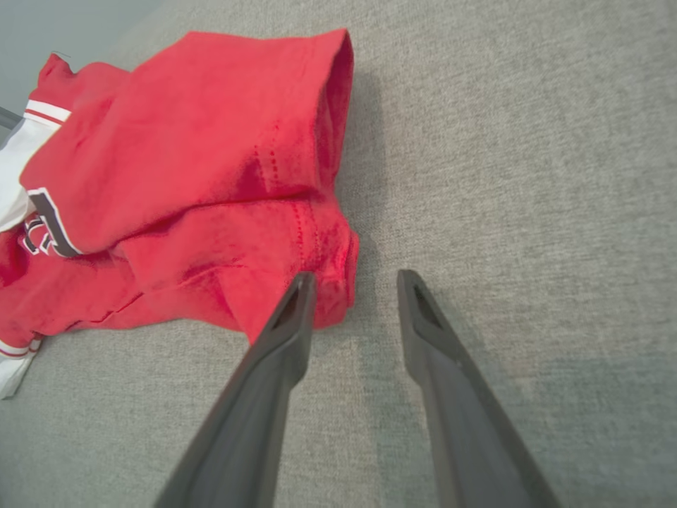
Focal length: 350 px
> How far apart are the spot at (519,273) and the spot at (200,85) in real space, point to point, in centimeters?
About 13.4 centimeters.
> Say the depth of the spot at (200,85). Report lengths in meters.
Looks like 0.134 meters.
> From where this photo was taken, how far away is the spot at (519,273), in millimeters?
Its depth is about 108 millimeters.
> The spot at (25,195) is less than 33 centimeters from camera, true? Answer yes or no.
Yes
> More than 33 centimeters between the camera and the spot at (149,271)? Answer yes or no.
No
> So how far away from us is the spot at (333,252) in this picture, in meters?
Somewhere near 0.115 meters.
